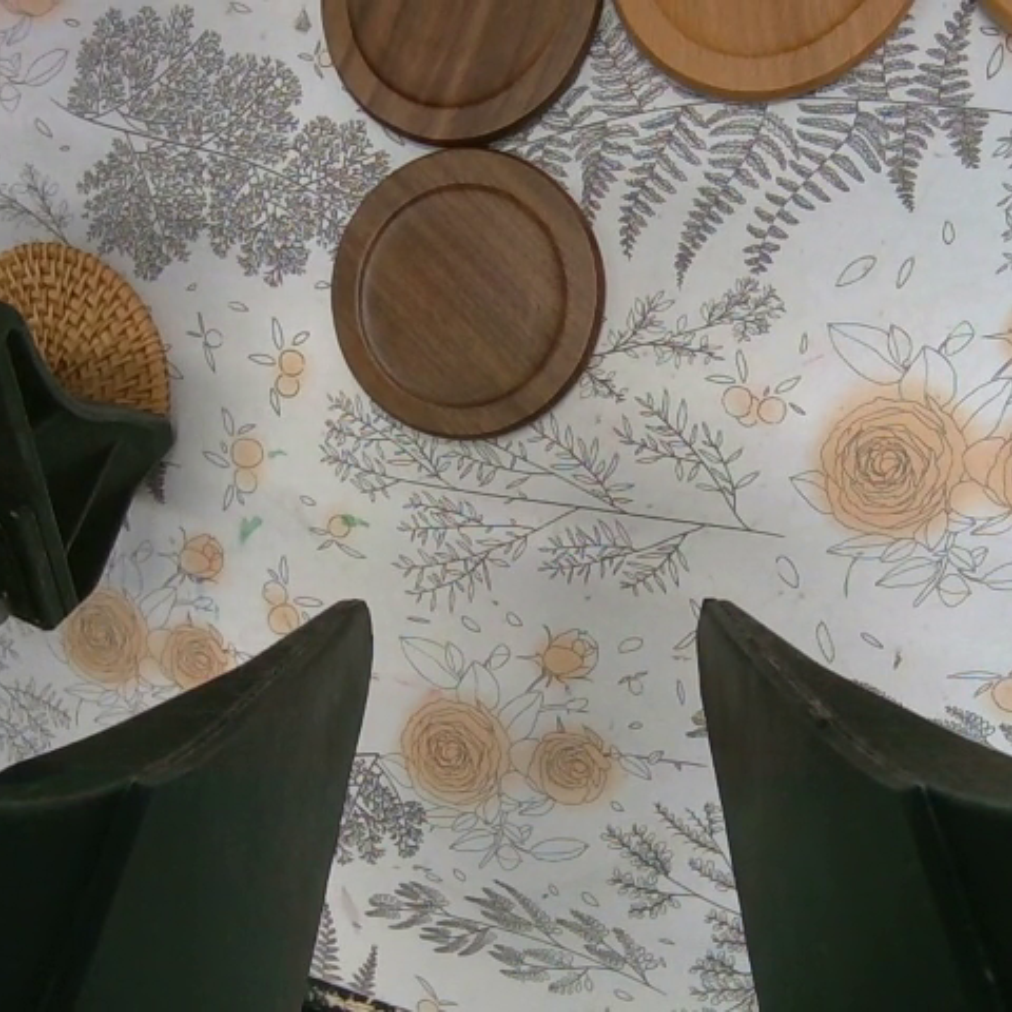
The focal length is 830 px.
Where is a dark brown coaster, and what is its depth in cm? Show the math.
Position in the image: (466, 268)
Edge pixels: (367, 392), (565, 194)
Size in the image = √((565 - 367)² + (392 - 194)²) = 280 px
Physical size ≈ 8.9 cm
Distance from the camera = focal length × physical size / size in the image = 830 × 8.9 / 280 = 26.4 cm
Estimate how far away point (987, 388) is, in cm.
23.5
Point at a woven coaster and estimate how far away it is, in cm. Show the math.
Position in the image: (91, 327)
Edge pixels: (17, 250), (167, 413)
Size in the image = √((167 - 17)² + (413 - 250)²) = 222 px
Physical size ≈ 8.3 cm
Distance from the camera = focal length × physical size / size in the image = 830 × 8.3 / 222 = 31.0 cm
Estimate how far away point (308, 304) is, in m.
0.280
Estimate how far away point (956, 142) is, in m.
0.228
